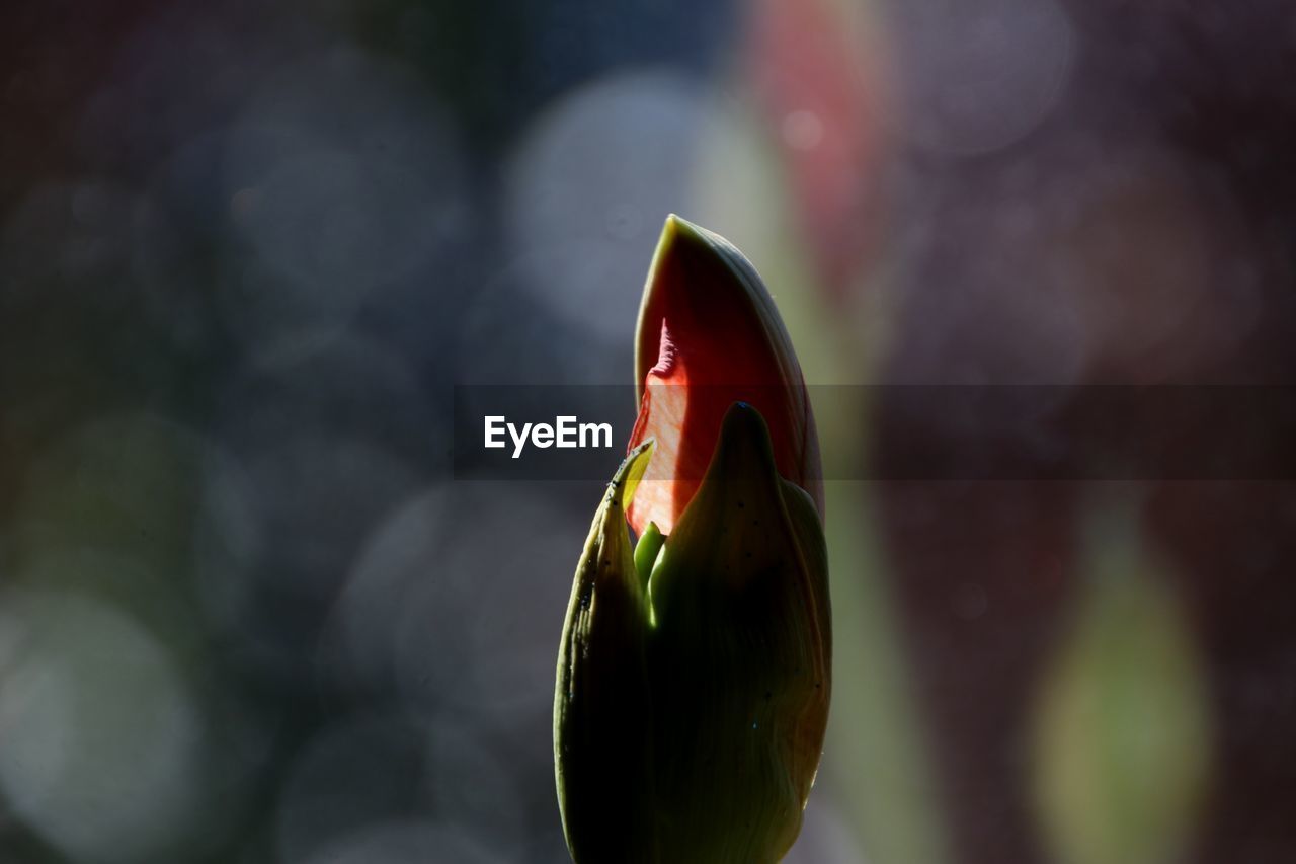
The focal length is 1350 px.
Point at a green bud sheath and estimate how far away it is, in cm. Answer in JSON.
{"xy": [604, 691], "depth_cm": 17.4}
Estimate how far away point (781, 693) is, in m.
0.17
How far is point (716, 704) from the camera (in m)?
0.17
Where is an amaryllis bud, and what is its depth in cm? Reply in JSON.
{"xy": [699, 614], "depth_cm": 17.4}
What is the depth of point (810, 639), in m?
0.18
